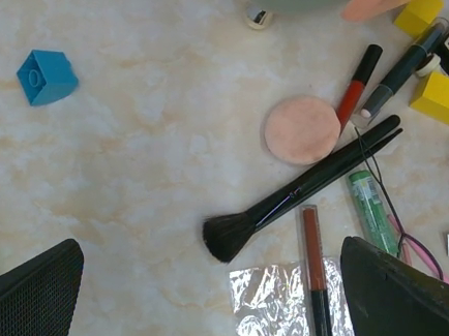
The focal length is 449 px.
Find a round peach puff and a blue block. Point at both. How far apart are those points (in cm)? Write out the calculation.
Round peach puff: at (301, 129), depth ≈ 35.7 cm
Blue block: at (46, 76), depth ≈ 33.8 cm
Difference across the image ≈ 20.1 cm
Depth difference = 35.7 − 33.8 = 1.9 cm
Straight-line distance = √(difference across the image² + depth difference²) = √(20.1² + 1.9²) = 20.2 cm
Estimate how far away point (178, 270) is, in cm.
34.7
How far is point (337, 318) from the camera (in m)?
0.344
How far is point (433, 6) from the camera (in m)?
0.370
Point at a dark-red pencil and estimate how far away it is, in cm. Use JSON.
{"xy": [315, 271], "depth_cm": 34.3}
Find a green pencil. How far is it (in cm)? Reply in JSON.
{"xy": [370, 211], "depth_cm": 34.6}
